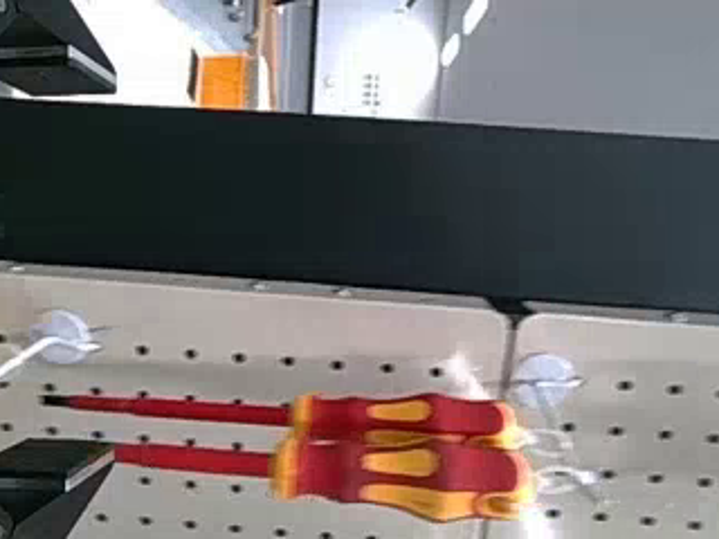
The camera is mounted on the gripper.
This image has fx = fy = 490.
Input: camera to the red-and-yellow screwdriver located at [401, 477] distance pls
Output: I'd estimate 18.6 cm.
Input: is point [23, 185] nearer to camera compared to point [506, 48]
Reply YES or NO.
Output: YES
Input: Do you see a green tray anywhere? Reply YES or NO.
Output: NO
